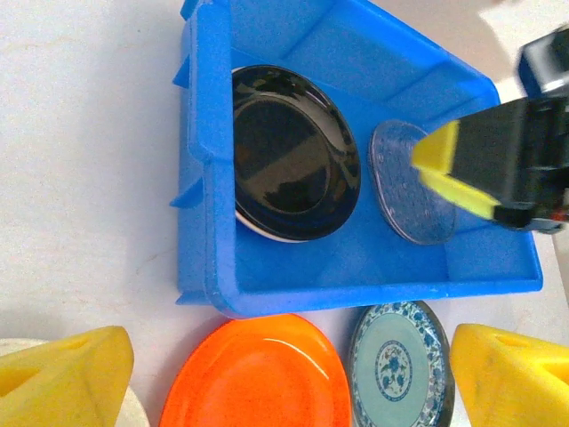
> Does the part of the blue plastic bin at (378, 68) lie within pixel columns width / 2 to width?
yes
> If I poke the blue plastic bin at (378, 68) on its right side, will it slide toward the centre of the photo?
yes
